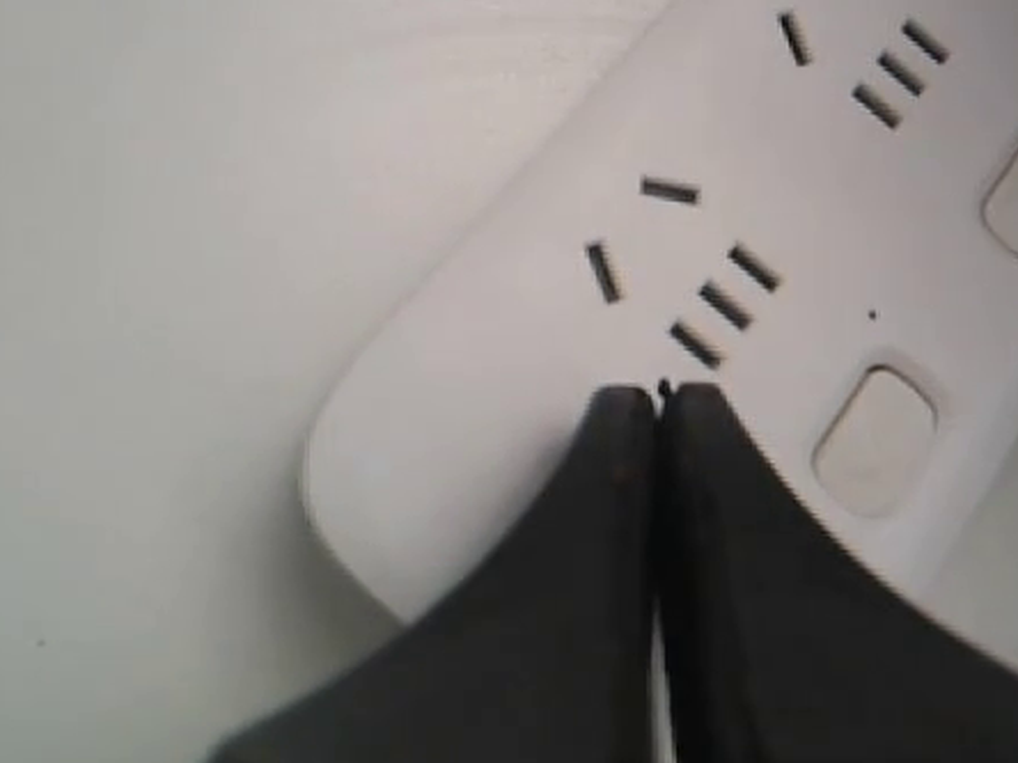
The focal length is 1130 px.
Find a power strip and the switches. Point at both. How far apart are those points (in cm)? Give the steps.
Power strip: at (484, 431), depth: about 12.9 cm
Switches: at (870, 441), depth: about 14.4 cm
Offset in the image plane: about 4.7 cm
Depth offset = 14.4 - 12.9 = 1.5 cm
Distance = sqrt(offset in the image plane^2 + depth offset^2) = sqrt(4.7^2 + 1.5^2) = 4.9 cm
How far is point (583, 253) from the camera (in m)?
0.139
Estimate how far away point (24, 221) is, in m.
0.143
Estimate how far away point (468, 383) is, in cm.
13.1
